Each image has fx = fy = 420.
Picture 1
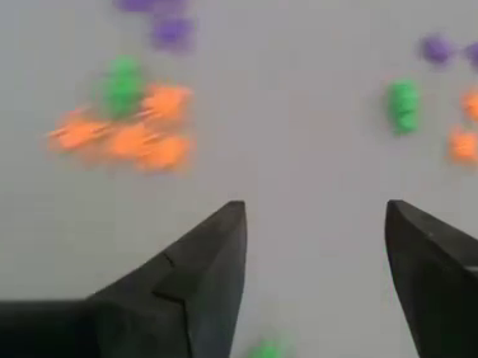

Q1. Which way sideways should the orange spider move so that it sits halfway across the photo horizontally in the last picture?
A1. right

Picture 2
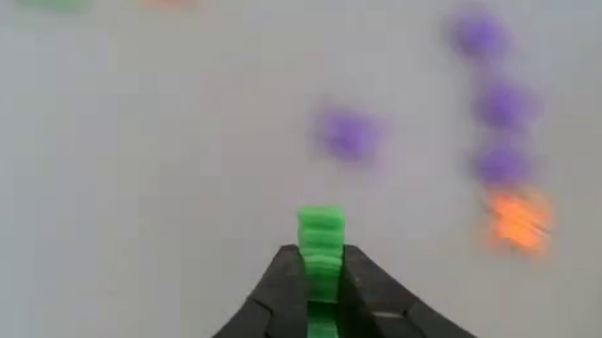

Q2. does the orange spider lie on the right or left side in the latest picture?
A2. right

